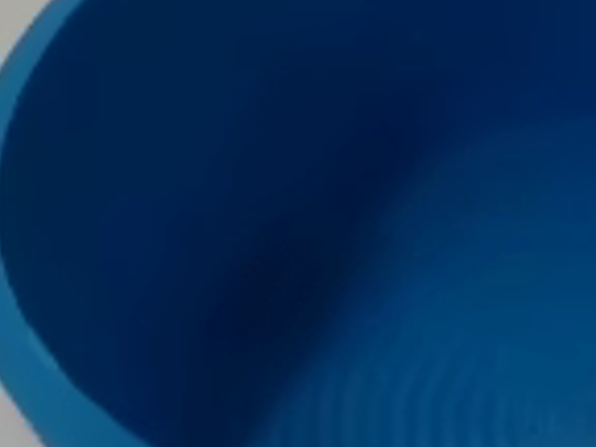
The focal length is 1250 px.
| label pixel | not found |
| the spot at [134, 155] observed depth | 22.1 centimetres |
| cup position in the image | [192, 329] |
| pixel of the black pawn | not in this picture |
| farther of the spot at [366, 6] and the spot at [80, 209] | the spot at [366, 6] |
